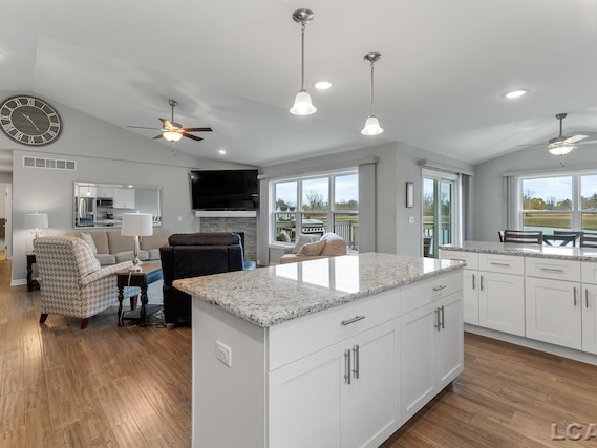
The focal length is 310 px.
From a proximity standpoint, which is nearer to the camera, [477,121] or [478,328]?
[478,328]

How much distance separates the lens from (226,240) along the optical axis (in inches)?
127

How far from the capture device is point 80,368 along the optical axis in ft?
7.86

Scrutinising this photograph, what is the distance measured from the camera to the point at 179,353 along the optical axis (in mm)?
2705

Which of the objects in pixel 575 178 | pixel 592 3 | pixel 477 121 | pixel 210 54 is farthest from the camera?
pixel 575 178

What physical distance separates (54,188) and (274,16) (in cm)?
591

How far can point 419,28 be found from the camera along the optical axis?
6.81 ft

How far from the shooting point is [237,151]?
6.65 m

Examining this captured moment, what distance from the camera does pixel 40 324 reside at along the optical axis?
11.0ft

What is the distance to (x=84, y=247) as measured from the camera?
10.4 ft

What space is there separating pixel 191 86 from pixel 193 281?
3.46 m

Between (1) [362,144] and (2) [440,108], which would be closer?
(2) [440,108]

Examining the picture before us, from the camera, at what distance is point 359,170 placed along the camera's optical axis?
540 centimetres

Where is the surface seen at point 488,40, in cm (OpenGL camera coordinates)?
(130, 126, -218)

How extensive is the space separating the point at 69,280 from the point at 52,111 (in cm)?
424

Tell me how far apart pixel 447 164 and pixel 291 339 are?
6.01 m

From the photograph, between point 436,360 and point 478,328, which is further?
point 478,328

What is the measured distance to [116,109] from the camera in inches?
215

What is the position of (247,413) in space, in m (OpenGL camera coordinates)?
(-0.19, -0.71, -1.16)

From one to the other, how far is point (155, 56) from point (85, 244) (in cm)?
205

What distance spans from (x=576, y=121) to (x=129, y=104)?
7.32m

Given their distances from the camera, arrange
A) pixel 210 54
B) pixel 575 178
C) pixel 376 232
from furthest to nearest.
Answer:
pixel 575 178 > pixel 376 232 > pixel 210 54

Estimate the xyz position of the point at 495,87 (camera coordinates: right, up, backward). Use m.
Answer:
(1.81, 1.26, -2.93)
